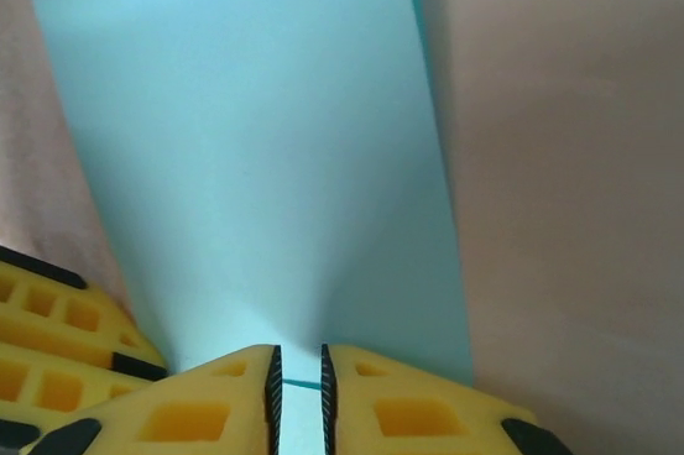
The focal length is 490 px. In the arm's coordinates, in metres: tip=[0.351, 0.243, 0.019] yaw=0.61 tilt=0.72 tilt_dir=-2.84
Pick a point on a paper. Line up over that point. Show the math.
Paper: at (234, 46)
Where the gripper would land: (324, 352)
Error right in the picture ≈ -0.020 m
Error up in the picture ≈ 0.060 m
Picture right, in the arm's axes = (cos(yaw), sin(yaw)) = (cos(0.61), sin(0.61)) = (0.820, 0.573)
Picture up, in the arm's axes = (-sin(yaw), cos(yaw)) = (-0.573, 0.820)
Move = error right * picture right + error up * picture up = -0.020 * (0.820, 0.573) + 0.060 * (-0.573, 0.820) = (-0.051, 0.038) m
Goal = tip + move = (0.351, 0.243) + (-0.051, 0.038) = (0.300, 0.281) m
Length of the move = sqrt((-0.051)^2 + 0.038^2) = 0.064 m
Lined up to begin with (within 0.02 m)? 0.064 >= 0.02, so no
